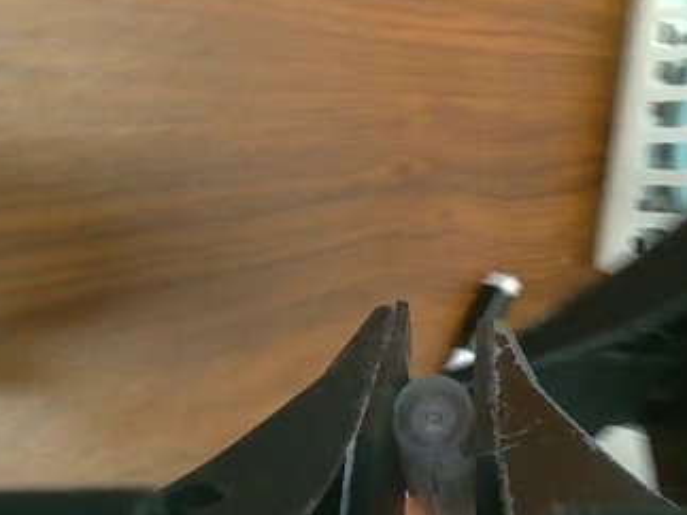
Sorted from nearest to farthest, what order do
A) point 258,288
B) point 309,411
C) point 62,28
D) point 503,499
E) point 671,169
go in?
1. point 503,499
2. point 309,411
3. point 62,28
4. point 258,288
5. point 671,169

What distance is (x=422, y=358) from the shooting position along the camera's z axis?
358 mm

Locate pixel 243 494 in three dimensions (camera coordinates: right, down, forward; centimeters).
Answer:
(-0.8, 2.1, 7.8)

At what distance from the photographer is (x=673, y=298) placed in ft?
0.482

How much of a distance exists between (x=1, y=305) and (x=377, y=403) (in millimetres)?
170

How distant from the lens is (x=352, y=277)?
327 mm

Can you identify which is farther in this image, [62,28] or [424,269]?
[424,269]

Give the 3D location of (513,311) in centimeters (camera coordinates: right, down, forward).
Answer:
(8.3, 2.6, 39.9)

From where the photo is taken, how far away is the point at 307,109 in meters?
0.305

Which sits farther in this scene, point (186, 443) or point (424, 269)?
point (424, 269)

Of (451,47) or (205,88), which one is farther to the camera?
(451,47)

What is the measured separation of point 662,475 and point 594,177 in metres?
0.270

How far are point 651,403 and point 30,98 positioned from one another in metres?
0.184

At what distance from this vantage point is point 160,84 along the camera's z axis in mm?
268

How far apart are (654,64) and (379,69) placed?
175 millimetres

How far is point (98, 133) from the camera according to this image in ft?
0.843

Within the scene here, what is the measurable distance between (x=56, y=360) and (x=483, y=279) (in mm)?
192

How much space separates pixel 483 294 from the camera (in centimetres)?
37.5

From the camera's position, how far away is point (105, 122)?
10.14 inches

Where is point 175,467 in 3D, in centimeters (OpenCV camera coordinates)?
(-5.3, 6.7, 28.7)

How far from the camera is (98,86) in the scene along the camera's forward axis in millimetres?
255

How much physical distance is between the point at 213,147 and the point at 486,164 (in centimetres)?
14.1

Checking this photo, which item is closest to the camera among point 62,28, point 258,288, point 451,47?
point 62,28
